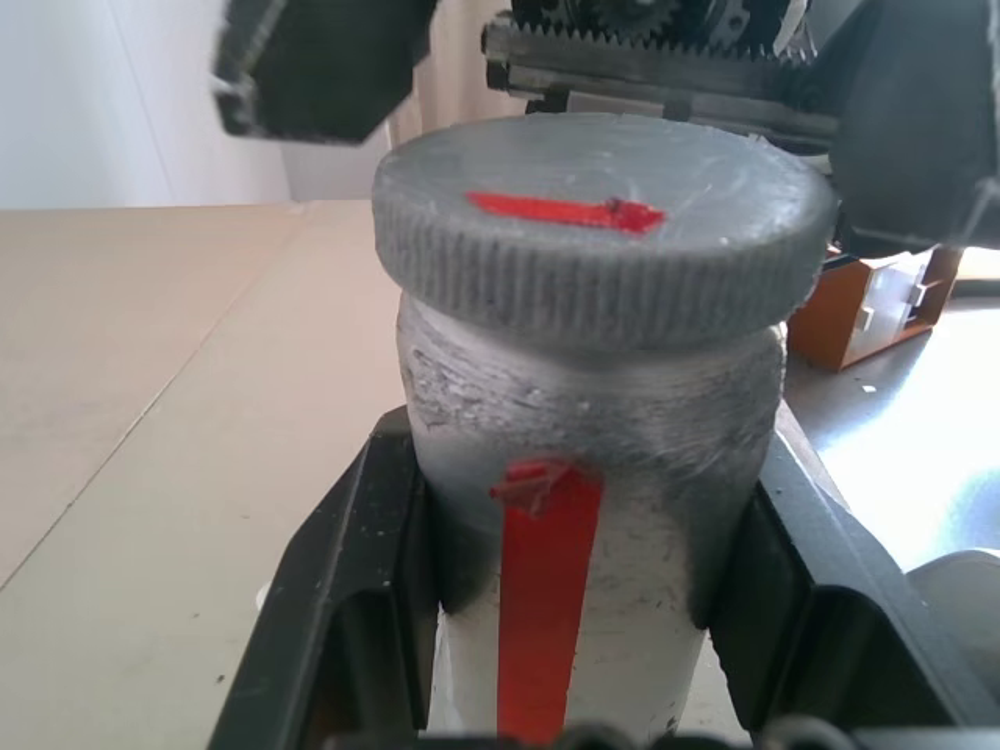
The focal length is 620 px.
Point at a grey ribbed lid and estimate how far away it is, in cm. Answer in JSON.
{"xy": [574, 282], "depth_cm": 5.1}
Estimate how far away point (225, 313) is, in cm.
48.6
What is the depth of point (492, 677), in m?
0.080
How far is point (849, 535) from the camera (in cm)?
6.4
